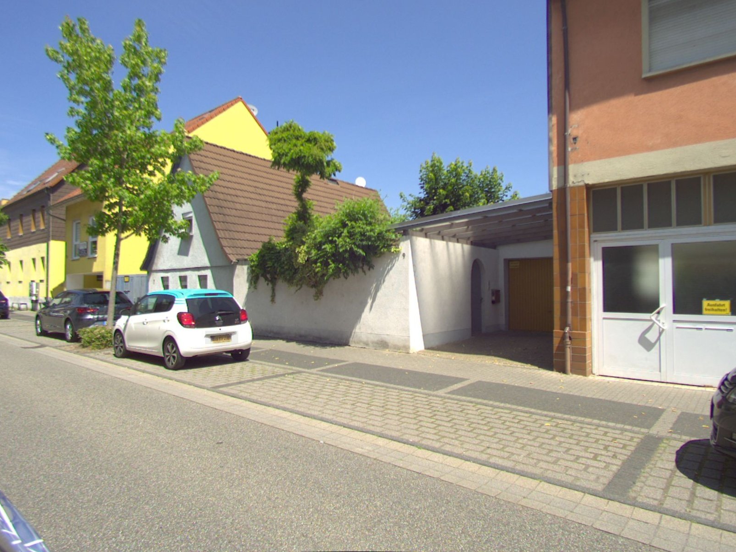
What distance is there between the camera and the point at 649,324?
24.9ft

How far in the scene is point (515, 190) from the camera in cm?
1631

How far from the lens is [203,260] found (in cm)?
1596

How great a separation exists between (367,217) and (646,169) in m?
5.57

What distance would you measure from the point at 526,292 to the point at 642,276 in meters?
6.10

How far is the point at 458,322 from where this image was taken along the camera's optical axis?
11.9 metres

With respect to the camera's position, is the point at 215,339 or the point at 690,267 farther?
the point at 215,339

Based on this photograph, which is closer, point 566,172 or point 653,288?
point 653,288

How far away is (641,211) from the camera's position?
773 cm

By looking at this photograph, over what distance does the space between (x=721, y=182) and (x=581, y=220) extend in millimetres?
1982

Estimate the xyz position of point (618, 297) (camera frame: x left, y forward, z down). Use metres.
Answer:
(-4.26, 7.88, 0.36)

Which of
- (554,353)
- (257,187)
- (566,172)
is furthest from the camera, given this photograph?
(257,187)

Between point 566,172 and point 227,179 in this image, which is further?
point 227,179

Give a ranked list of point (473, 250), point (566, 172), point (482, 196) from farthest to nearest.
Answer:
point (482, 196), point (473, 250), point (566, 172)

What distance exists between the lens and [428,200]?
15944 mm

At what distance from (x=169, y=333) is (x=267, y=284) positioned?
17.4 ft

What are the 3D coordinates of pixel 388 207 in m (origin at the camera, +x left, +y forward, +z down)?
(-0.48, 10.57, -1.53)

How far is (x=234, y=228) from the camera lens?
15.6m

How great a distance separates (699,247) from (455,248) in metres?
5.50

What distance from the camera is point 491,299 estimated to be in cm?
1343

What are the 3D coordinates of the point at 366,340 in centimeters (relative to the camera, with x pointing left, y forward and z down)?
(4, 1102, 150)

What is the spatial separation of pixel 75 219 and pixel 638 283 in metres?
25.1

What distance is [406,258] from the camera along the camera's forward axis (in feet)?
33.8
